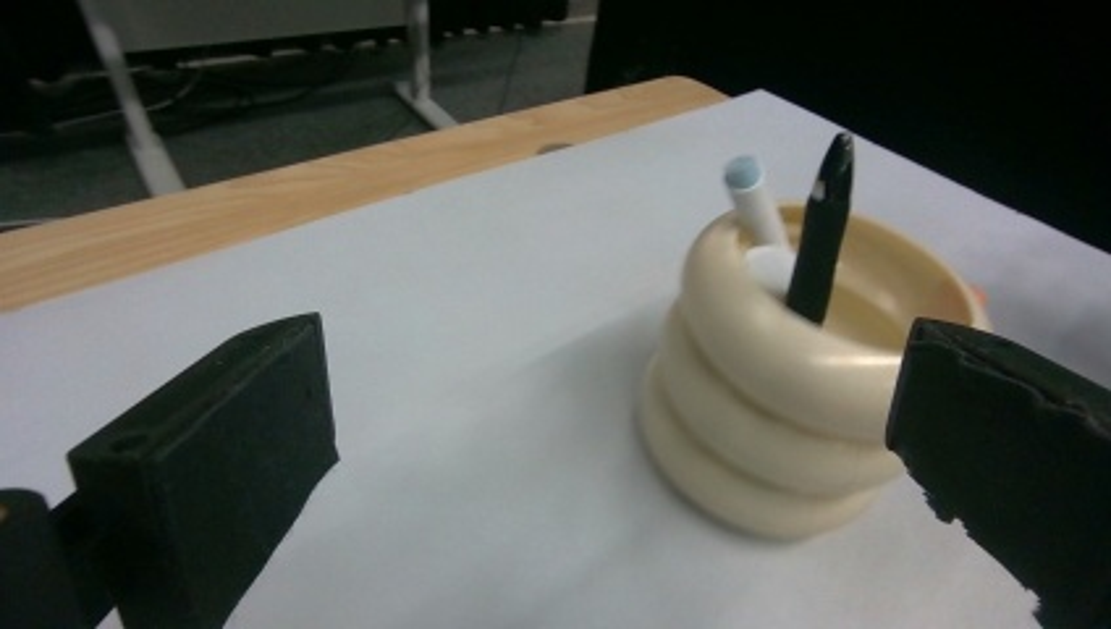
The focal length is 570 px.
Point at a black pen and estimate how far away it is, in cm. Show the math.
Pixel: (831, 195)
Edges: (804, 315), (843, 135)
Apparent size = √((843 - 804)² + (315 - 135)²) = 184 px
Actual size ≈ 5.2 cm
Depth = focal length × actual size / apparent size = 570 × 5.2 / 184 = 16.1 cm
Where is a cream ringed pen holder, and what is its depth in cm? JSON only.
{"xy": [769, 386], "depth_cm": 17.5}
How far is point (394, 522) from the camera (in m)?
0.21
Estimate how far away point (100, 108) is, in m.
1.48
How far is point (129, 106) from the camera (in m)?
1.32
